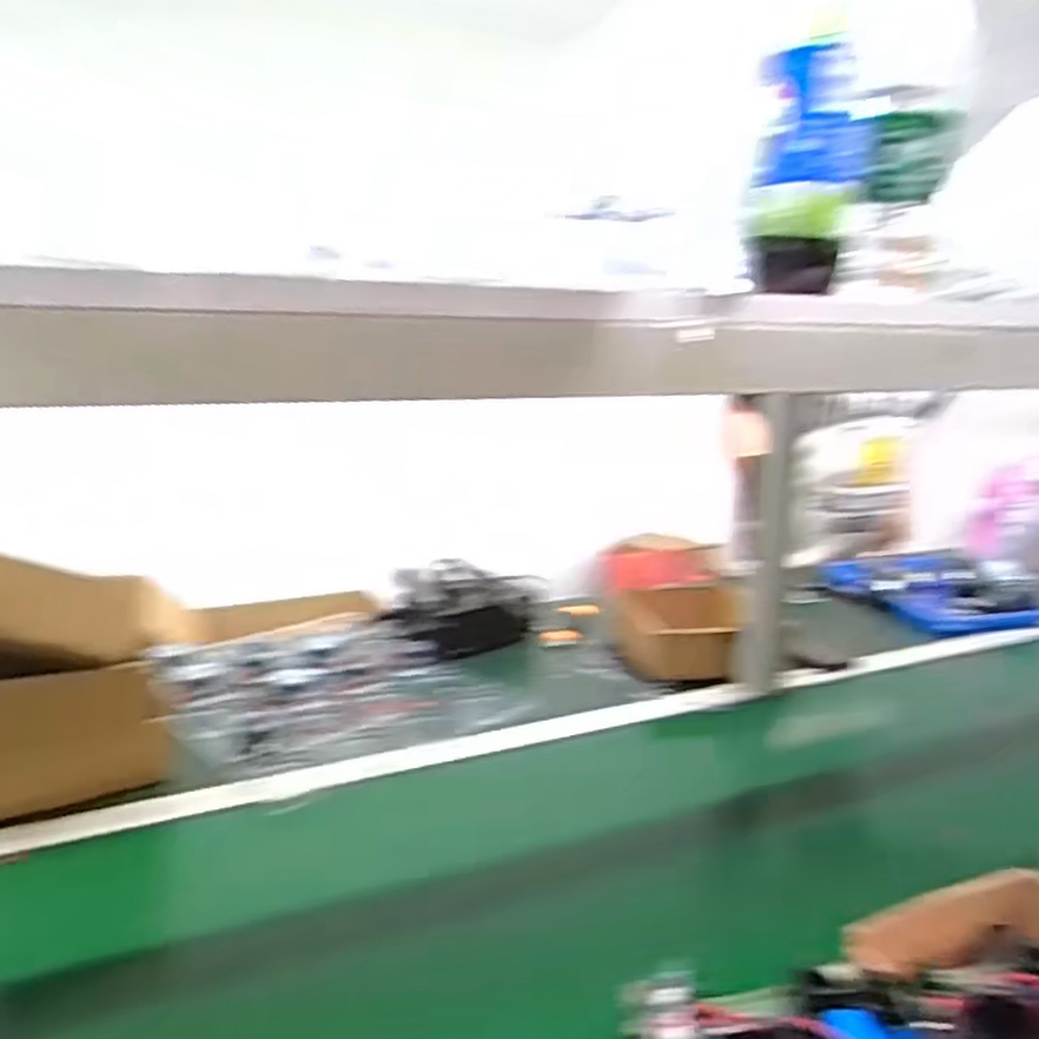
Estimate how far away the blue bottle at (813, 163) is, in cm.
55.0
